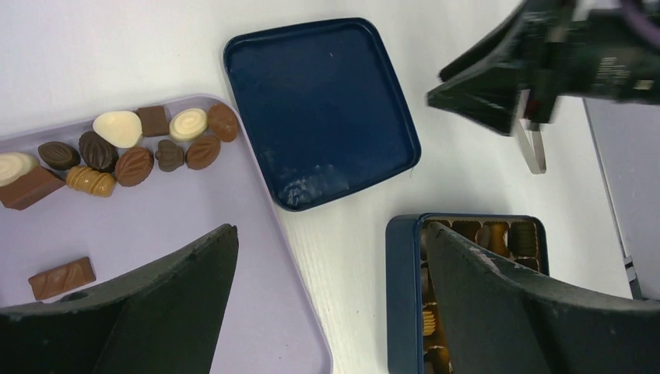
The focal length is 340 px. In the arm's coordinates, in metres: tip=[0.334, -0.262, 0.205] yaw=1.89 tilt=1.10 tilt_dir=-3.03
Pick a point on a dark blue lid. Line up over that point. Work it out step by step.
Dark blue lid: pixel (321, 104)
Where the gripper would land: (258, 239)
Gap right in the image ≈ 0.062 m
Gap up in the image ≈ 0.145 m
Image right, in the arm's axes = (cos(yaw), sin(yaw)) = (cos(1.89), sin(1.89)) = (-0.314, 0.949)
Image up, in the arm's axes = (-sin(yaw), cos(yaw)) = (-0.949, -0.314)
Move = gap right × image right + gap up × image up = 0.062 × (-0.314, 0.949) + 0.145 × (-0.949, -0.314) = (-0.157, 0.013) m
Goal = tip + move = (0.334, -0.262) + (-0.157, 0.013) = (0.177, -0.249) m
Distance to move = √((-0.157)² + 0.013²) = 0.158 m
Lined up already (within 0.02 m)? 0.158 ≥ 0.02, so no
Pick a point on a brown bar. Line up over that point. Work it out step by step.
Brown bar: pixel (69, 276)
Where the gripper would land: (258, 239)
Gap right in the image ≈ -0.143 m
Gap up in the image ≈ -0.029 m
Image right, in the arm's axes = (cos(yaw), sin(yaw)) = (cos(1.89), sin(1.89)) = (-0.314, 0.949)
Image up, in the arm's axes = (-sin(yaw), cos(yaw)) = (-0.949, -0.314)
Move = gap right × image right + gap up × image up = -0.143 × (-0.314, 0.949) + (-0.029) × (-0.949, -0.314) = (0.072, -0.127) m
Goal = tip + move = (0.334, -0.262) + (0.072, -0.127) = (0.406, -0.389) m
Distance to move = √(0.072² + (-0.127)²) = 0.146 m
Lined up already (within 0.02 m)? 0.146 ≥ 0.02, so no
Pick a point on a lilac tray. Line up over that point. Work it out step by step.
Lilac tray: pixel (156, 214)
Where the gripper would land: (258, 239)
Gap right in the image ≈ -0.089 m
Gap up in the image ≈ 0.021 m
Image right, in the arm's axes = (cos(yaw), sin(yaw)) = (cos(1.89), sin(1.89)) = (-0.314, 0.949)
Image up, in the arm's axes = (-sin(yaw), cos(yaw)) = (-0.949, -0.314)
Move = gap right × image right + gap up × image up = -0.089 × (-0.314, 0.949) + 0.021 × (-0.949, -0.314) = (0.008, -0.091) m
Goal = tip + move = (0.334, -0.262) + (0.008, -0.091) = (0.342, -0.353) m
Distance to move = √(0.008² + (-0.091)²) = 0.091 m
Lined up already (within 0.02 m)? 0.091 ≥ 0.02, so no
